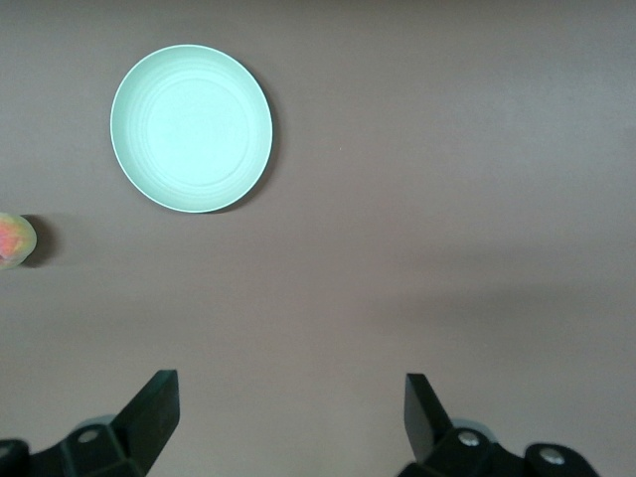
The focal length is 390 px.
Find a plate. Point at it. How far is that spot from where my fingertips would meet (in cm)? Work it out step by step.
Where the fingertips would meet: at (295, 380), depth ≈ 16.4 cm
Plate: at (191, 116), depth ≈ 54.9 cm
Ahead = object depth - fingertip depth = 54.9 - 16.4 = 38.5 cm
Right of the fingertips ≈ -17.5 cm
Down from the fingertips ≈ -23.7 cm
Distance = √(ahead² + right² + down²) = √(38.5² + (-17.5)² + (-23.7)²) = 48.5 cm
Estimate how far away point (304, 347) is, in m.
0.607
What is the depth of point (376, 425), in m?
0.626
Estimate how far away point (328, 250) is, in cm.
58.2
